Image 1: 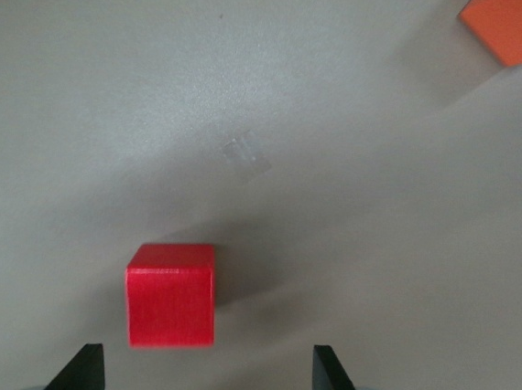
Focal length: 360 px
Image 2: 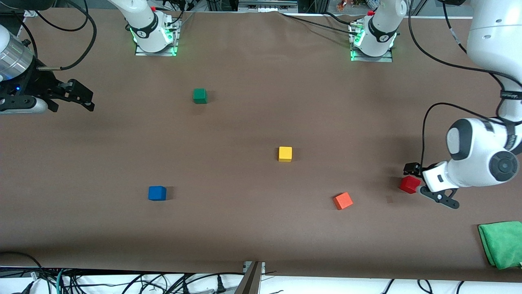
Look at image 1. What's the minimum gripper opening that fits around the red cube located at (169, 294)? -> 5.0 cm.
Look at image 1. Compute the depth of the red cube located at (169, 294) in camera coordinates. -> 20.0 cm.
